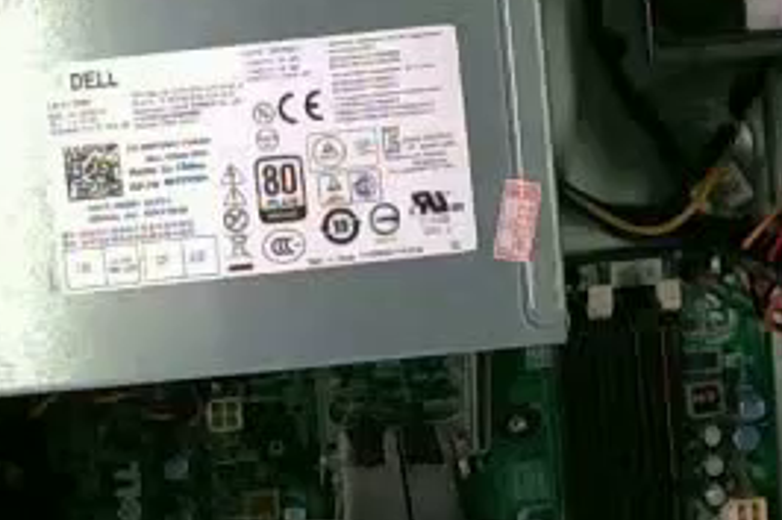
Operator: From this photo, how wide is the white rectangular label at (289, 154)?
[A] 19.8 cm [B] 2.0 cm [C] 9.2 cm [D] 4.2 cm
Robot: D
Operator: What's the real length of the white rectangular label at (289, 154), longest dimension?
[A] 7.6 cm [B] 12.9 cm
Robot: A
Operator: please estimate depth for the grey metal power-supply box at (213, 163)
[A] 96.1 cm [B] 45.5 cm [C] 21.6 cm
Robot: C
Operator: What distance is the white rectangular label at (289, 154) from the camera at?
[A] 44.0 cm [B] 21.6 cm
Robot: B
